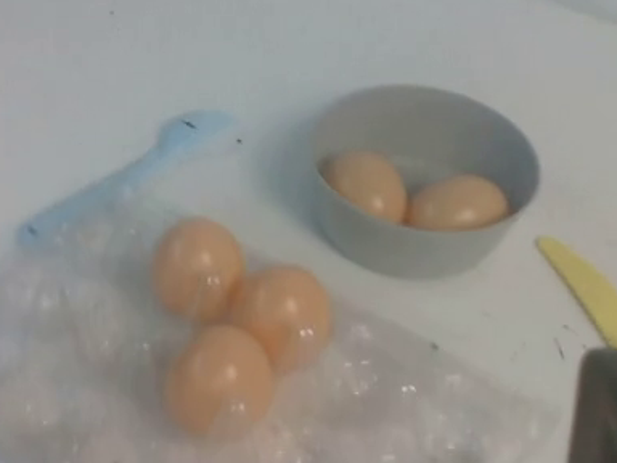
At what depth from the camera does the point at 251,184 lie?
546mm

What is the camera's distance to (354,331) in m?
0.463

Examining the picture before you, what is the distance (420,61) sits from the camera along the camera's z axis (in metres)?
0.658

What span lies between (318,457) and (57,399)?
11.6 cm

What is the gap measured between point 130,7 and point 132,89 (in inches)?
4.06

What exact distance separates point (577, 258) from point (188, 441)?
239 mm

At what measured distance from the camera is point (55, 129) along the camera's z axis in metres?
0.567

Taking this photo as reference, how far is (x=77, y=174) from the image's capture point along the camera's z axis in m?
0.538

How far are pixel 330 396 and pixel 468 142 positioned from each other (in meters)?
0.190

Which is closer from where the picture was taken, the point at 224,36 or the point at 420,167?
the point at 420,167

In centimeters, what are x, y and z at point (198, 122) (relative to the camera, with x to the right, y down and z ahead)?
(-6.6, -6.6, 58.4)

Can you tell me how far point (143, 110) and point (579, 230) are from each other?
0.867 ft

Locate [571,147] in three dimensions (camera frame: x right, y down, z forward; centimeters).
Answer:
(16.0, -5.2, 60.0)

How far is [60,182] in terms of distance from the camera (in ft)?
1.747

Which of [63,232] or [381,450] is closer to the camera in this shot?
[381,450]

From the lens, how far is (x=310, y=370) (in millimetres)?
440

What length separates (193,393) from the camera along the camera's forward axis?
1.281 ft

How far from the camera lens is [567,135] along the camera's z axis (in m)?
0.610

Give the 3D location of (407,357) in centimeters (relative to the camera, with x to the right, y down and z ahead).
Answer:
(4.6, 5.9, 45.7)

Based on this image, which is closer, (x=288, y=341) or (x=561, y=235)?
(x=288, y=341)

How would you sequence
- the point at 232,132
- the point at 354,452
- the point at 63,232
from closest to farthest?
the point at 354,452
the point at 63,232
the point at 232,132

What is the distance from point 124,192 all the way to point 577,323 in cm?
24.6

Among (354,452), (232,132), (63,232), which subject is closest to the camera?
(354,452)
